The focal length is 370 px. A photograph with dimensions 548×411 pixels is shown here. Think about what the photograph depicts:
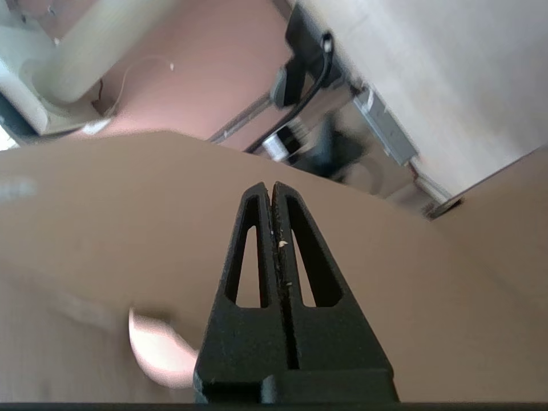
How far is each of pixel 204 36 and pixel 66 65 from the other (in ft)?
1.626

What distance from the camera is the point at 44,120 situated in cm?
97.9

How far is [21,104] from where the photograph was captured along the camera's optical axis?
3.173 feet

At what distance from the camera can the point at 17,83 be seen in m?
0.949

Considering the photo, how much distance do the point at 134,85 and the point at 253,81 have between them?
0.475 m

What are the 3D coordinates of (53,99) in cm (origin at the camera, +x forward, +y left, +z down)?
(111.2, 70.6, -34.0)

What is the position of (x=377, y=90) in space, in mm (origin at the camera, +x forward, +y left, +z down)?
(949, -255, -288)

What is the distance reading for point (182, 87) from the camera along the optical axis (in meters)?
1.392

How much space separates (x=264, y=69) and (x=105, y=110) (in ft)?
2.124

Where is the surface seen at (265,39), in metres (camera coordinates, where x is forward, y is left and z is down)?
(1.318, 0.035, -0.594)

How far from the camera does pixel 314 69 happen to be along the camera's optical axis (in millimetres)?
1247

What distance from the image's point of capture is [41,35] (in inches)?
50.16

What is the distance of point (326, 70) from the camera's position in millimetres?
1183

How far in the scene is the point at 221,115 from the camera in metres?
1.412

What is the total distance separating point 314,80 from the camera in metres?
1.272
